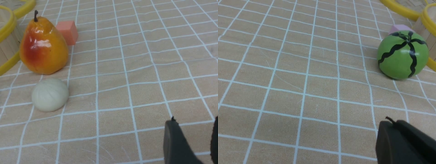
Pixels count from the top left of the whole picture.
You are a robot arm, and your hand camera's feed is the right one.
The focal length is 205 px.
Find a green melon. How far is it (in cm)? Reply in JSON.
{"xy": [403, 55], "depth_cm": 29.2}
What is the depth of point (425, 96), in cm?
32.6
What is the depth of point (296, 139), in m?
0.22
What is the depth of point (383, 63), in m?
0.32
